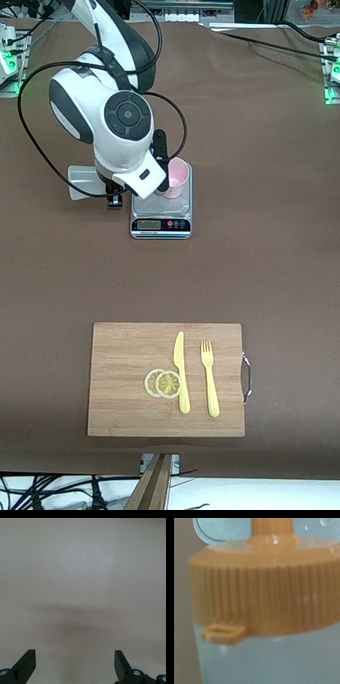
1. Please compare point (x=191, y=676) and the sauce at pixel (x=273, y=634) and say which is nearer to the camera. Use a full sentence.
Out of point (x=191, y=676) and the sauce at pixel (x=273, y=634), closest to the camera is the sauce at pixel (x=273, y=634).
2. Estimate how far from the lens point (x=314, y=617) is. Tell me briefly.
The distance from the camera to point (x=314, y=617) is 8.3 cm.
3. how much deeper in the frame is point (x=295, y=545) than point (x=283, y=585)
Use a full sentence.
Compared with point (x=283, y=585), point (x=295, y=545) is farther from the lens by 2.8 cm.
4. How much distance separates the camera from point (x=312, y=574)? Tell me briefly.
The camera depth at point (x=312, y=574) is 8.1 cm.
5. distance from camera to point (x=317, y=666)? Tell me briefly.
Point (x=317, y=666) has a depth from the camera of 8.5 cm.
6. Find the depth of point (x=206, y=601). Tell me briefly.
The distance between the lens and point (x=206, y=601) is 8.2 cm.
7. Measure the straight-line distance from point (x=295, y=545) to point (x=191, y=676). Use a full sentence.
Measured point to point, point (x=295, y=545) and point (x=191, y=676) are 33.7 cm apart.
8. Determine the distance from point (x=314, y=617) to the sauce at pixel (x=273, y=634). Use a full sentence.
Point (x=314, y=617) and the sauce at pixel (x=273, y=634) sit about 1.3 cm from each other.
